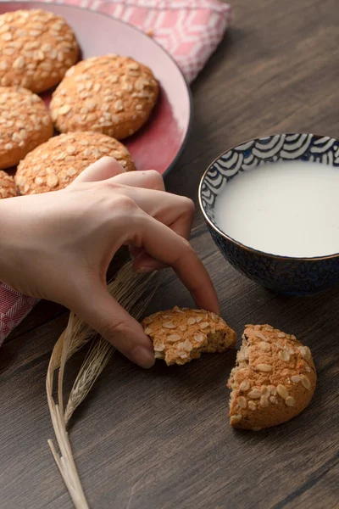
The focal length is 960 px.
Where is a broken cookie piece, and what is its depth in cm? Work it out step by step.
Position in the image: (269, 378)
Endpoints: (254, 430), (284, 332)
Apparent size = sqrt((284 - 254)^2 + (430 - 332)^2) = 102 px
Real size: about 6.3 cm
Depth = focal length * real size / apparent size = 960 * 6.3 / 102 = 59.3 cm
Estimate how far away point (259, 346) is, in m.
0.604
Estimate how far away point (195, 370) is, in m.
0.628
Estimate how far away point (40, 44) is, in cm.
87.0
